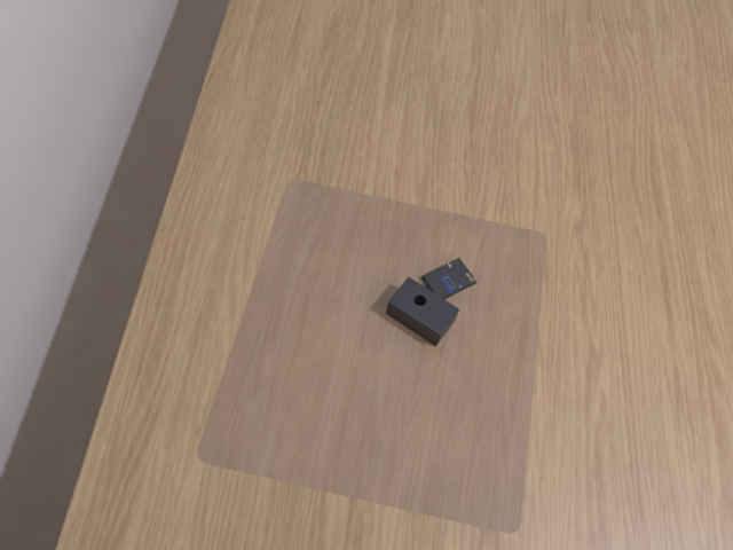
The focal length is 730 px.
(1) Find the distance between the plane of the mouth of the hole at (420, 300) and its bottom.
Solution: Approximately 2.1 cm.
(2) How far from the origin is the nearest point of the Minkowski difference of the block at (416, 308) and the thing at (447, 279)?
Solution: Approximately 0.9 cm.
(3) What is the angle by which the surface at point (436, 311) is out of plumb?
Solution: Approximately 90 degrees.
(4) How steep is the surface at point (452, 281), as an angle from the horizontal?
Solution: Approximately 0 degrees.
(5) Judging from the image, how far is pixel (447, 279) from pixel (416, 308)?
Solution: Approximately 7.6 cm.
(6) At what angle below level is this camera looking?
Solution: Approximately 59 degrees.
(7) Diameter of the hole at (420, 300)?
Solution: Approximately 1.6 cm.
